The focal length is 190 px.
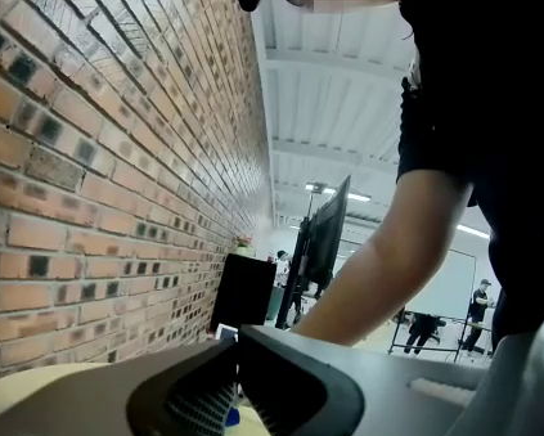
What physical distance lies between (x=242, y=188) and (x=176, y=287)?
1046 mm

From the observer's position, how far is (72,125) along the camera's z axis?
234 millimetres

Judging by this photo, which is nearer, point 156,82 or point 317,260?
point 156,82

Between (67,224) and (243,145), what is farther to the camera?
(243,145)

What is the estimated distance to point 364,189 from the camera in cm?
424.9

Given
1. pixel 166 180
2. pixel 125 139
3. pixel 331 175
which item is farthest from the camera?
pixel 331 175

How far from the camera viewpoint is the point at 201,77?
644 mm

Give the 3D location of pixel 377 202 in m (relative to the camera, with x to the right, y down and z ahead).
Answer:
(2.661, -0.409, 4.735)

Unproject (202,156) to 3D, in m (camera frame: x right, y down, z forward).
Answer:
(-0.302, -0.281, 0.812)

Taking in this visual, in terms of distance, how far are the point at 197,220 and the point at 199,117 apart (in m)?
0.47

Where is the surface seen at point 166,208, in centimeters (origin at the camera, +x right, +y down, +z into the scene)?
(-36.6, -3.6, 61.6)

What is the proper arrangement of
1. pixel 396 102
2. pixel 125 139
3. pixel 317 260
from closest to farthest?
pixel 125 139
pixel 317 260
pixel 396 102

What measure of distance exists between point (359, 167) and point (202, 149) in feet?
10.36

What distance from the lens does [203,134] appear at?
776 mm

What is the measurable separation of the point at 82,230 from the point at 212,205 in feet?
2.49

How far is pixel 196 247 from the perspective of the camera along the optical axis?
0.92 meters

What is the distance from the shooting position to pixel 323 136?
9.782ft

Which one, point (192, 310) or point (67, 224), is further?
point (192, 310)

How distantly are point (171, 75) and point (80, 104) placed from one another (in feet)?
1.09

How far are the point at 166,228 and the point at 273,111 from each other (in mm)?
2503

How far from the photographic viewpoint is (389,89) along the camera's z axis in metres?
1.83

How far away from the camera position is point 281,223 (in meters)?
4.67

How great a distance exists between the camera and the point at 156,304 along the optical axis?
625mm
